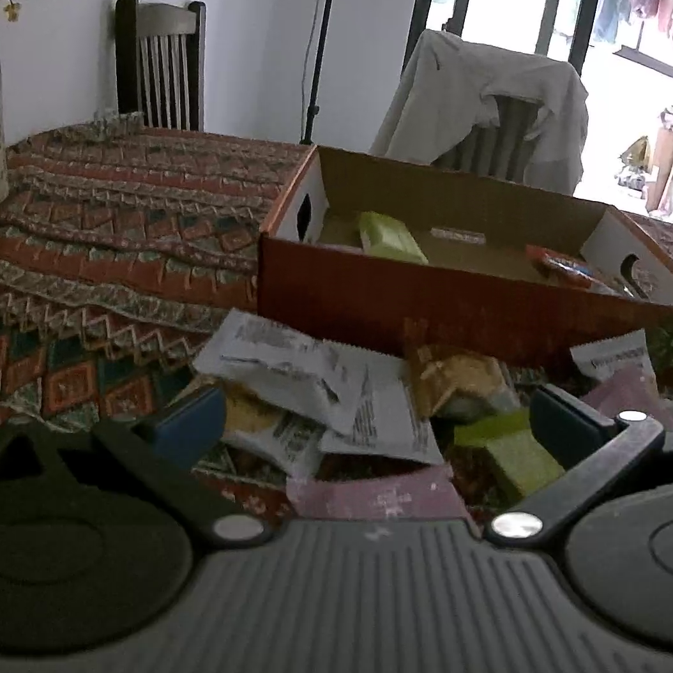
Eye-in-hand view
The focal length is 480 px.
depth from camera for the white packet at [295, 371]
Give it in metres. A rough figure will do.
Roughly 0.22 metres.
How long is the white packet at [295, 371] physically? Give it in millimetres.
Roughly 81 millimetres.
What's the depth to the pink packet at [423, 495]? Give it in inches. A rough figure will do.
Roughly 7 inches.
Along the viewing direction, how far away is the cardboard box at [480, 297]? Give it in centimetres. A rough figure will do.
Roughly 28 centimetres.
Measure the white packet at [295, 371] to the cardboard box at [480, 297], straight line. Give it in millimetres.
Roughly 117 millimetres.
